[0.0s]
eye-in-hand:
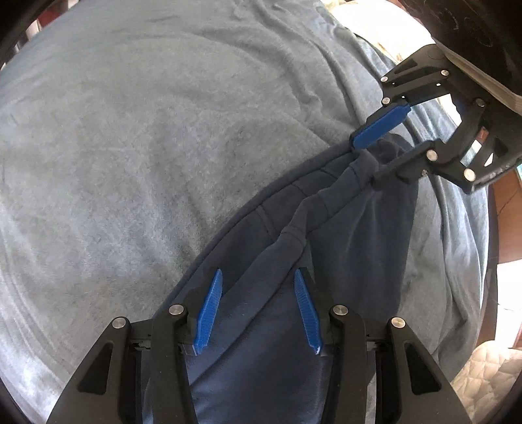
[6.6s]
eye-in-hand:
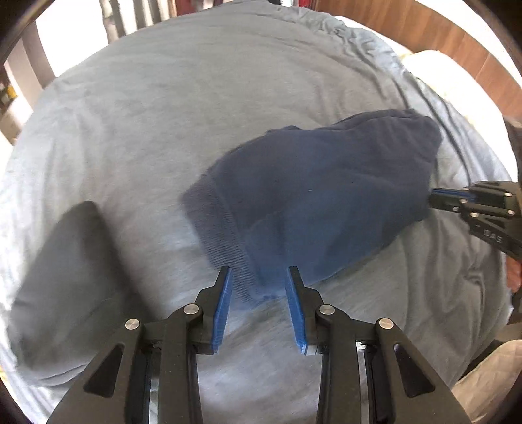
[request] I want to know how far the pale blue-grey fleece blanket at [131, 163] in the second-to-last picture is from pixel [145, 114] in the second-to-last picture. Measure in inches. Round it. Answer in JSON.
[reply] {"value_in": 2}
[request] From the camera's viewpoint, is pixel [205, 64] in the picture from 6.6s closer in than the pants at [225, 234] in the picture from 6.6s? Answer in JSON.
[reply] {"value": false}
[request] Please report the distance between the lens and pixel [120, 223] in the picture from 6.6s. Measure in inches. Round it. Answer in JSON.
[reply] {"value_in": 7}
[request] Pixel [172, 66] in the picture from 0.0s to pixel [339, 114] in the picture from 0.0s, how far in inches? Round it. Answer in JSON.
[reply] {"value_in": 8}
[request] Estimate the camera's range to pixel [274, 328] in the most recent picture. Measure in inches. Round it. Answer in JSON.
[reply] {"value_in": 6}
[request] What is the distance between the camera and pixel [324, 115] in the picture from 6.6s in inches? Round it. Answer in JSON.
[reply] {"value_in": 11}
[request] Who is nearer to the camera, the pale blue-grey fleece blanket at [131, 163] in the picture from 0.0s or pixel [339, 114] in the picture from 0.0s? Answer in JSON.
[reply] {"value": "pale blue-grey fleece blanket at [131, 163] in the picture from 0.0s"}
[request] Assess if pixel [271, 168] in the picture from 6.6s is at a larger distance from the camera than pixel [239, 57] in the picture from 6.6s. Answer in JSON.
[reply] {"value": false}
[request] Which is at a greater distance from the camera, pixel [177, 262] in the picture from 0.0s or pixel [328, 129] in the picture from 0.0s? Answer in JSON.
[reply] {"value": "pixel [328, 129] in the picture from 0.0s"}
